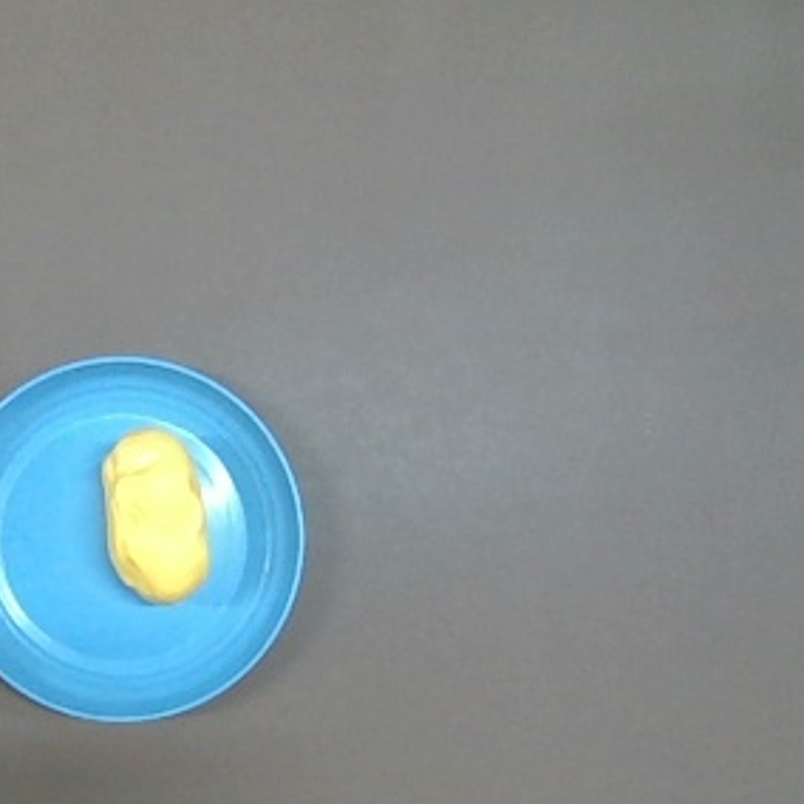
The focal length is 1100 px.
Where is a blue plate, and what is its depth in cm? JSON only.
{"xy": [46, 610], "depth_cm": 60.6}
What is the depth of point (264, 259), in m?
0.616
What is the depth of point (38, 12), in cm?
61.1
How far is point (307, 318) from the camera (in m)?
0.617
